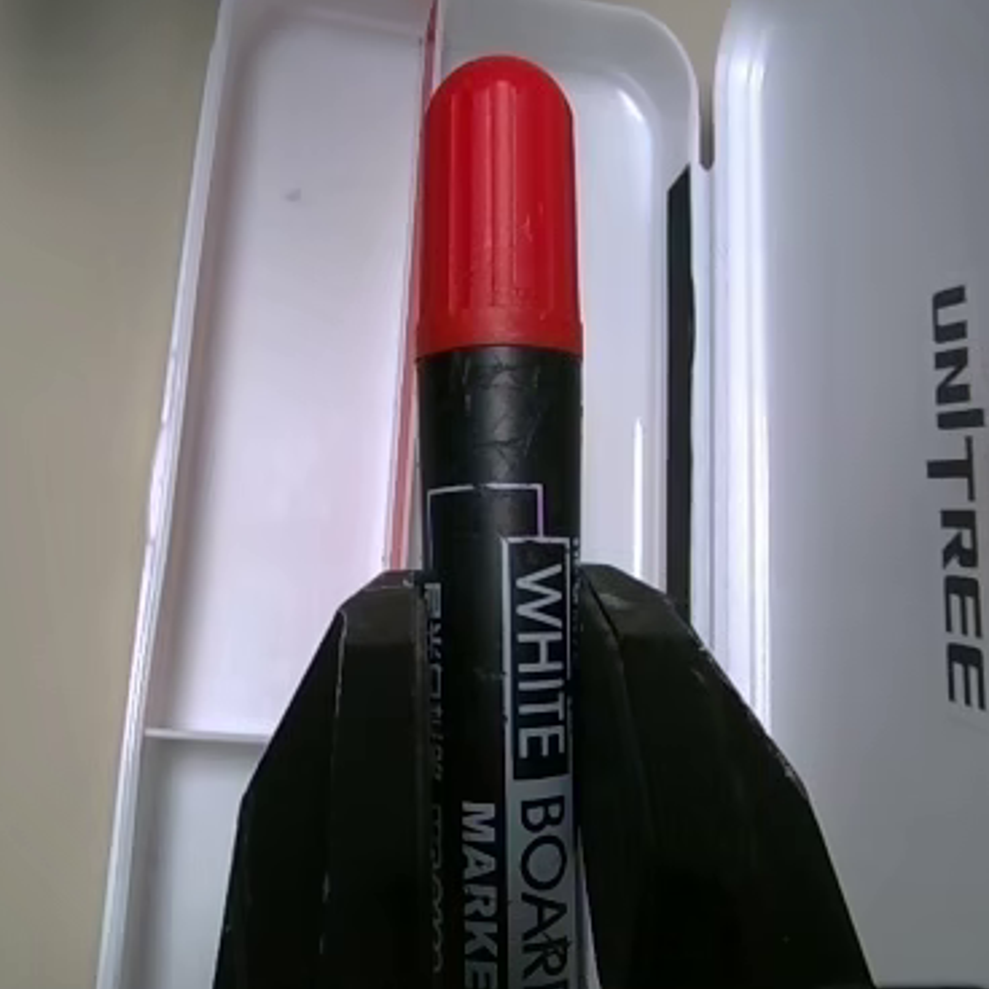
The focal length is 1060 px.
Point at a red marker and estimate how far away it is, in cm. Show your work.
Pixel: (498, 197)
Endpoints: (425, 550), (576, 550)
Span in pixels = 576 - 425 = 151 px
Real span ≈ 1.5 cm
Depth = focal length · real span / span in pixels = 1060 · 1.5 / 151 = 10.5 cm
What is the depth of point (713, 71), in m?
0.204
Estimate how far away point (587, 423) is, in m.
0.183
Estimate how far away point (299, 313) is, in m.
0.181
